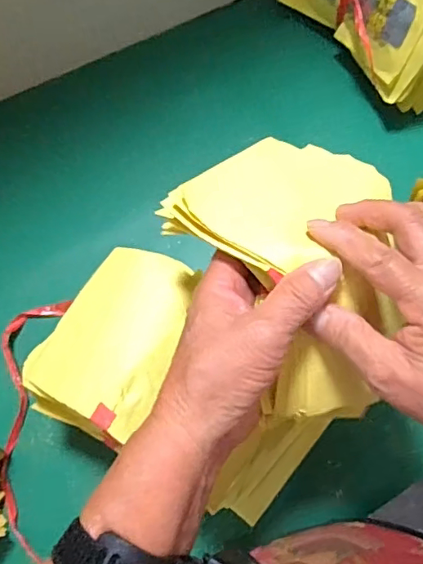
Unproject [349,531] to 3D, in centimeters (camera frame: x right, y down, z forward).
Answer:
(10.2, 18.3, 37.8)

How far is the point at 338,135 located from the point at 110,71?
287 mm

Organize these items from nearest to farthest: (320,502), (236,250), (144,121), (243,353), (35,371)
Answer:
(243,353) → (236,250) → (35,371) → (320,502) → (144,121)

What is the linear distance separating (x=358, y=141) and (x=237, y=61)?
0.620 ft

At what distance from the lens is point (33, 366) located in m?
0.44

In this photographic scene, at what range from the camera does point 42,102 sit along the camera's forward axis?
25.05 inches

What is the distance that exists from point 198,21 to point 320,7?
0.517 ft

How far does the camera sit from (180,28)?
67.8 cm

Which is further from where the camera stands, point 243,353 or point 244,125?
point 244,125

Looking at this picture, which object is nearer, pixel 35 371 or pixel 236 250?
pixel 236 250

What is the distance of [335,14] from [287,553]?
58.3cm

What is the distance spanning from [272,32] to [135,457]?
602 millimetres

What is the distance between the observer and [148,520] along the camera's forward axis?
24.9 cm

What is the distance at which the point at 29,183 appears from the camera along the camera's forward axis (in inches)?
24.78

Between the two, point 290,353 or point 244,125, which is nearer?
point 290,353

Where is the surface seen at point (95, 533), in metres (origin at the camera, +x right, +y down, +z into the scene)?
(-0.054, 0.119, 0.257)

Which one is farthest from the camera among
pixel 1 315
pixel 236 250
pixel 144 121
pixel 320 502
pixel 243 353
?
pixel 144 121

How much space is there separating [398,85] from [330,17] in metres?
0.14

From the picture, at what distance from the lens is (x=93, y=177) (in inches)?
25.69

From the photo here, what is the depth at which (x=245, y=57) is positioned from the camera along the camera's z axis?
26.98 inches

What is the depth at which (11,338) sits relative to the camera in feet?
1.86

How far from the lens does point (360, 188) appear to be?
1.241 feet

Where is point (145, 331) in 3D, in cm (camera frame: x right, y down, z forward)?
(-4.6, 3.6, 38.9)
